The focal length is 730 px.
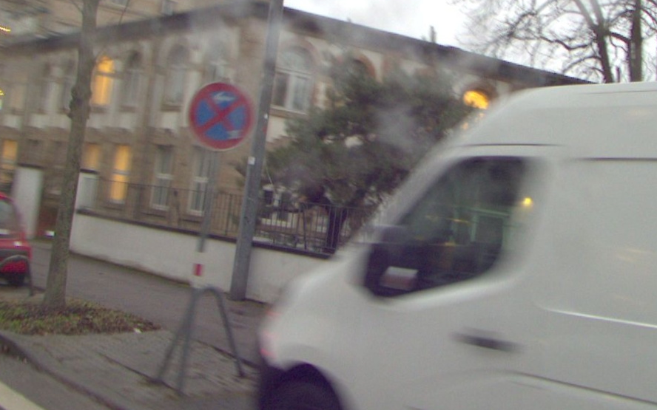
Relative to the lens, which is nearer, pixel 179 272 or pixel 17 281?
pixel 17 281

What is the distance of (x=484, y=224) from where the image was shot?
3576 millimetres

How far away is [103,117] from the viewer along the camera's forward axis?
30268 millimetres

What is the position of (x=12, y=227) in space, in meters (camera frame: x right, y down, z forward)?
(-4.89, 0.34, 11.66)

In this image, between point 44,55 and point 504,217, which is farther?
point 44,55

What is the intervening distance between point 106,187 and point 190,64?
664 centimetres

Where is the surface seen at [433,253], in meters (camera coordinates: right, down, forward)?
(0.56, 0.25, 3.87)

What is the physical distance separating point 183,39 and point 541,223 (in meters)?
24.6

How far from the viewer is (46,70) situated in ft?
115

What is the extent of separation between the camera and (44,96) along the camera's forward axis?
35357 millimetres

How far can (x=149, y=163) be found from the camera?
89.8 ft

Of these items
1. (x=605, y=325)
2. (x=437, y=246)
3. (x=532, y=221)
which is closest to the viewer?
(x=605, y=325)

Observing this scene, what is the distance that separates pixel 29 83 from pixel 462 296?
35.7 metres

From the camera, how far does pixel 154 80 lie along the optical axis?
90.3 ft

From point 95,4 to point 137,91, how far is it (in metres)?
19.9

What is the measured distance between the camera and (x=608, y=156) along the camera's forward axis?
3.29 metres

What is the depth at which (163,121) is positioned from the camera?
88.5 ft

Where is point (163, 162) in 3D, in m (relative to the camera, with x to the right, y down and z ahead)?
(-6.01, -1.48, 27.37)

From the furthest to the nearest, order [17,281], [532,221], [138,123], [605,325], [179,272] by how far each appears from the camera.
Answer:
[138,123]
[179,272]
[17,281]
[532,221]
[605,325]

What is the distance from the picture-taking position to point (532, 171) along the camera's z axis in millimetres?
3813

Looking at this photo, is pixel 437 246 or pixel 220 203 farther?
pixel 220 203

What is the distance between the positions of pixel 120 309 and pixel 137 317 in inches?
48.1

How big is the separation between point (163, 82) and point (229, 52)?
12.8ft
